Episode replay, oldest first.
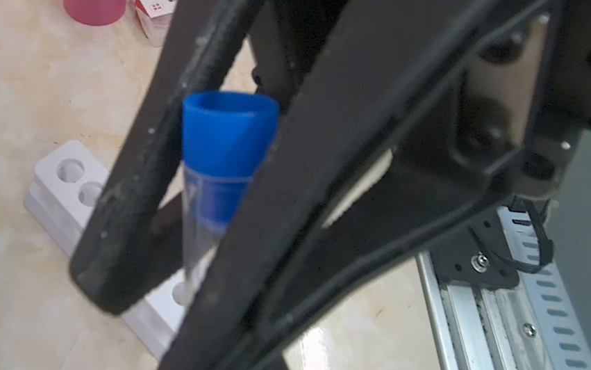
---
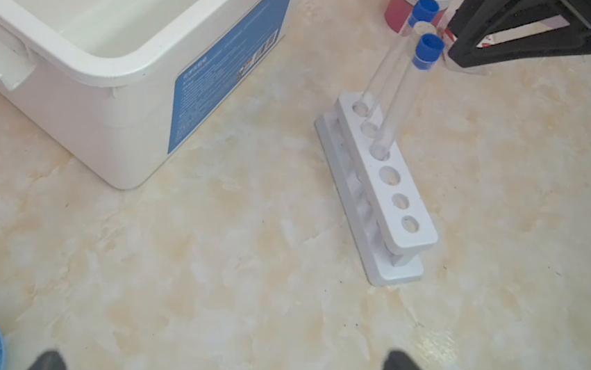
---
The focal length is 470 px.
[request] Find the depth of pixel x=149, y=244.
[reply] 0.373 m
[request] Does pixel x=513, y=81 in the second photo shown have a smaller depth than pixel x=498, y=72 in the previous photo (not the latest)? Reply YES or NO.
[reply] NO
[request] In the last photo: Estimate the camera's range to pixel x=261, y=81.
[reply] 0.485 m
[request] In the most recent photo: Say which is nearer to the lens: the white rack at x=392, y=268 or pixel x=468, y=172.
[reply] the white rack at x=392, y=268
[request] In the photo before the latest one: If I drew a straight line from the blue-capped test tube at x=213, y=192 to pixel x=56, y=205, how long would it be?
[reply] 0.253 m
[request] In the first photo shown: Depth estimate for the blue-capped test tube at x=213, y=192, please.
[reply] 0.073 m
